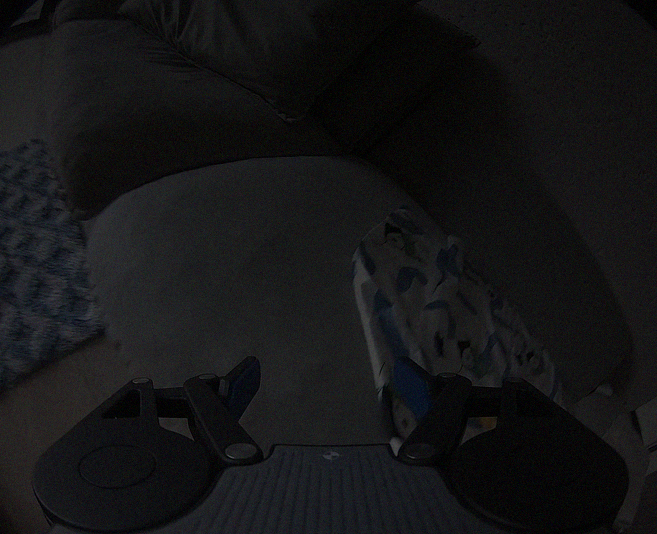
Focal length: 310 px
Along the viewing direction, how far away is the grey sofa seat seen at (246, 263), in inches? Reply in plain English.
It's roughly 10.0 inches from the lens.
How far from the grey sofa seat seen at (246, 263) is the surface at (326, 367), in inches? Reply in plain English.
I'd say 4.4 inches.
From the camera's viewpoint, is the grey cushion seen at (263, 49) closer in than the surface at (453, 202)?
Yes
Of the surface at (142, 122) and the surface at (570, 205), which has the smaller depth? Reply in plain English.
The surface at (142, 122).
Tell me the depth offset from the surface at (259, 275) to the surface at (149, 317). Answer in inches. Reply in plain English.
Approximately -3.1 inches.
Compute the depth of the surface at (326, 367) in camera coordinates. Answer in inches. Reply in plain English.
9.3 inches from the camera.
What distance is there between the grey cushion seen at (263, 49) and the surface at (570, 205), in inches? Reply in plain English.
~30.9 inches
